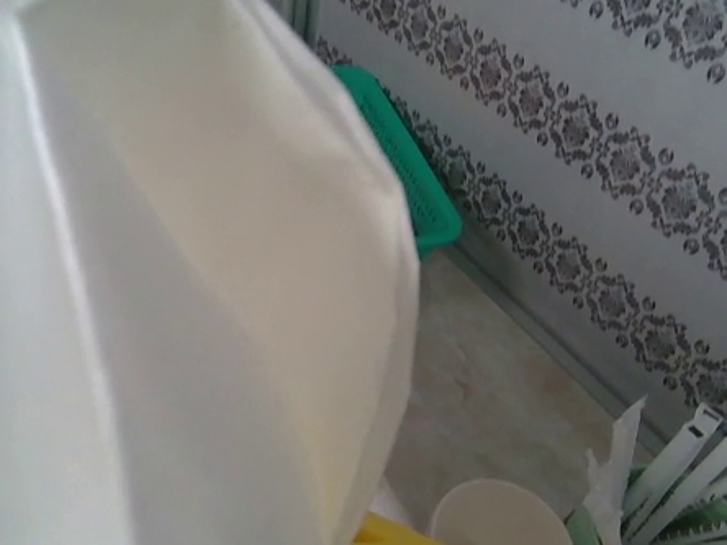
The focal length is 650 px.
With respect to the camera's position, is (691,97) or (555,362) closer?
(691,97)

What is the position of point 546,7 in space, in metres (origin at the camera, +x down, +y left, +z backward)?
(-0.251, -0.171, -0.633)

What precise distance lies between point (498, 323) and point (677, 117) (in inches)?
10.84

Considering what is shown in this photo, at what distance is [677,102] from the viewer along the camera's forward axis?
1.854 ft

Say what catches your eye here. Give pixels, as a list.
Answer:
- napkin (171, 319)

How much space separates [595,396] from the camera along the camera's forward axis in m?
0.69

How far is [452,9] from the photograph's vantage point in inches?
28.46

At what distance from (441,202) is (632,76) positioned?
0.21 meters

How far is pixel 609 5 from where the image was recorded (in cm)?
58.5

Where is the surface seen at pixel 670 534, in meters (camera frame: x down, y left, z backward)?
(0.178, -0.207, -0.450)

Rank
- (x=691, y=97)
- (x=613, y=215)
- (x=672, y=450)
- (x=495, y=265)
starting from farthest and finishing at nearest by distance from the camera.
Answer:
1. (x=495, y=265)
2. (x=613, y=215)
3. (x=691, y=97)
4. (x=672, y=450)

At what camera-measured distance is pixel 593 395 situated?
2.273 feet

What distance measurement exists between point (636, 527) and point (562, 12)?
449mm

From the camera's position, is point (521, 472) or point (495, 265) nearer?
point (521, 472)

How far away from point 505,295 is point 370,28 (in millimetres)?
381

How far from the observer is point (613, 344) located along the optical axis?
0.70 metres

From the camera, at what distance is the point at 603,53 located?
60.3 centimetres

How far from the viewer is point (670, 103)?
1.872 feet
